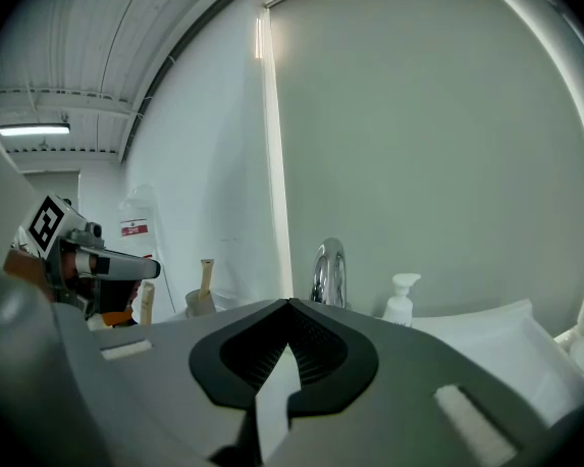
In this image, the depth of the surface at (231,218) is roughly 46.6 cm.
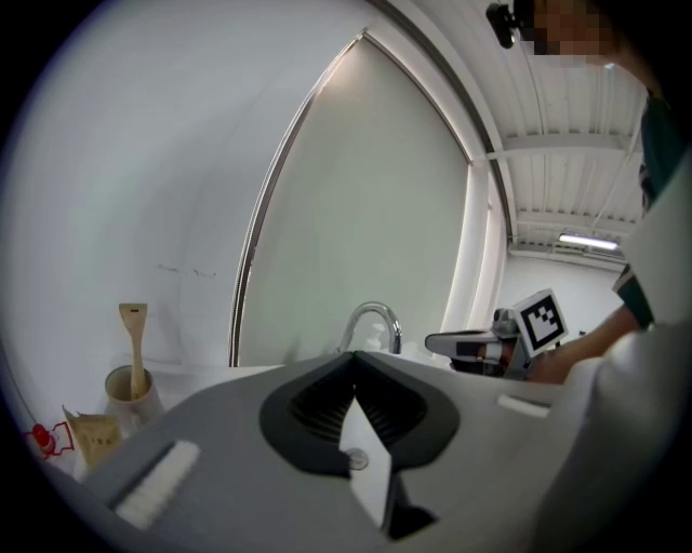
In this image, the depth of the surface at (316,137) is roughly 45.5 cm.
